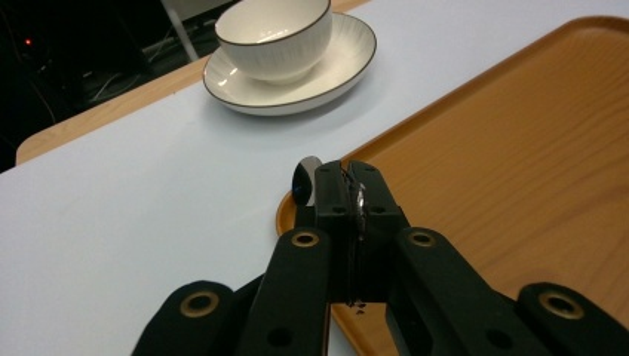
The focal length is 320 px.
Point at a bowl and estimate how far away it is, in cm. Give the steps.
Position in the image: (285, 45)
Opposite edges: (220, 42), (328, 42)
Span in the image = 328 - 220 = 108 px
Physical span ≈ 9.9 cm
Depth = focal length * physical span / span in the image = 320 * 9.9 / 108 = 29.3 cm
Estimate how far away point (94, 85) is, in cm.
174.0
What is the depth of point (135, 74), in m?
1.569
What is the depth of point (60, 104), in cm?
123.1
